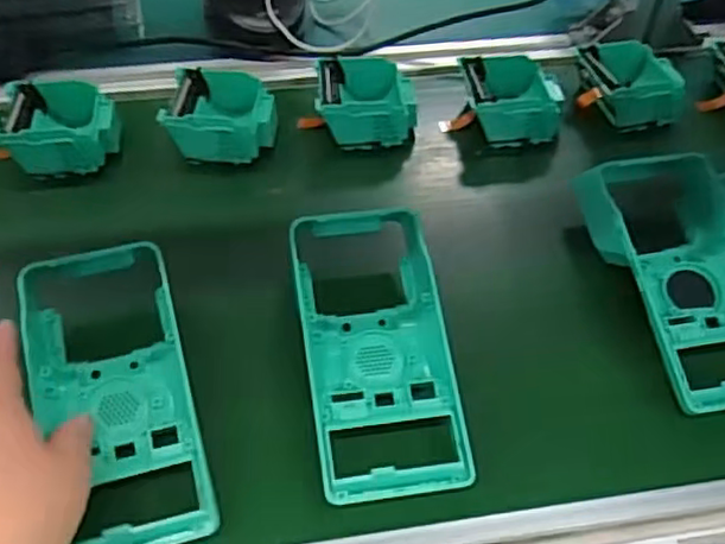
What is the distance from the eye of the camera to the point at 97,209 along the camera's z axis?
54.7 cm

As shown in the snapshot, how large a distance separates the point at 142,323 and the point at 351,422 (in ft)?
0.529

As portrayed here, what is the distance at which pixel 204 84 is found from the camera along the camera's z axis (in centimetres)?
59.9

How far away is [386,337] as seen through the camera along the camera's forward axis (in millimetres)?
444

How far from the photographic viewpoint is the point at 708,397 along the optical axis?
43.7 cm

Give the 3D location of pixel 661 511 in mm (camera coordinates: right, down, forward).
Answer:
(155, 124, 392)

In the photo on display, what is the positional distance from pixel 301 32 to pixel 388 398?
400mm

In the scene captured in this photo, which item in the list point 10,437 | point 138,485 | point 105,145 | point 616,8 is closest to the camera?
point 10,437

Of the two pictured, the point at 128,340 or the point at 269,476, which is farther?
the point at 128,340

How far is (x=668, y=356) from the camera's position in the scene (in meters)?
0.445

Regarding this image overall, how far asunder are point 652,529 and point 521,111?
32.3 centimetres

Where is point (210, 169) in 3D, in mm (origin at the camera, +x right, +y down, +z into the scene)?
(-118, -79, 578)

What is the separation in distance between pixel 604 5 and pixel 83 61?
1.580 ft

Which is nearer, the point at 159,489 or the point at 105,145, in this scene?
the point at 159,489

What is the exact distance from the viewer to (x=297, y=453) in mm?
427

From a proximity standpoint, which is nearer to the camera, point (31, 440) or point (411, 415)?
point (31, 440)

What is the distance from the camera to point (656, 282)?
47.6cm

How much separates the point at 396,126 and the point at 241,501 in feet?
1.035

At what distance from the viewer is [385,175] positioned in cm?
58.7

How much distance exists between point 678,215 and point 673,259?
1.69 inches

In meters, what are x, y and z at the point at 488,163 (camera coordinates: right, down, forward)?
(0.100, -0.086, 0.598)

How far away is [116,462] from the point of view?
1.262ft

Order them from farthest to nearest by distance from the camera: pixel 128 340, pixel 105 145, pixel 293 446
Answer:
pixel 105 145 > pixel 128 340 > pixel 293 446
